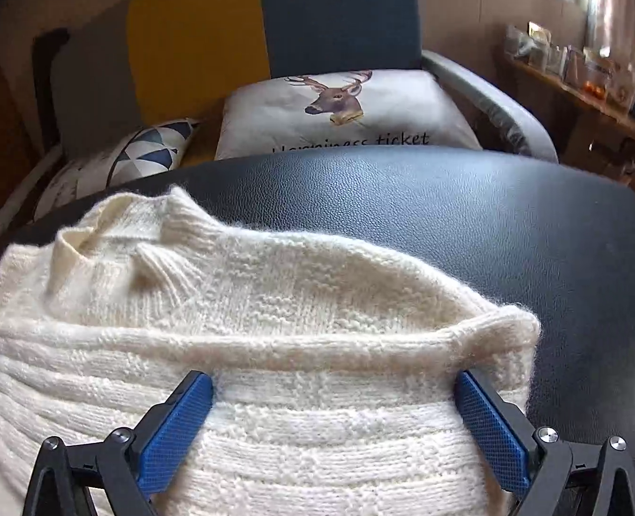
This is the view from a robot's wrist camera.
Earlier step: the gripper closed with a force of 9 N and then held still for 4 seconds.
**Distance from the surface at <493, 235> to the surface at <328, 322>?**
12.8 centimetres

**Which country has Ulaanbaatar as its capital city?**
Ulaanbaatar is the capital city of Mongolia.

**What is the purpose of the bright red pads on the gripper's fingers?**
The pads are blue, not red; they likely aid gripping.

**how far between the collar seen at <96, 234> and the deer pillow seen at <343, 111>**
45.1 centimetres

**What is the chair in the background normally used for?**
Sitting on.

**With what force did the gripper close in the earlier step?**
The gripper closed with a force of 9 N.

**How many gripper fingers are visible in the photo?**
Two.

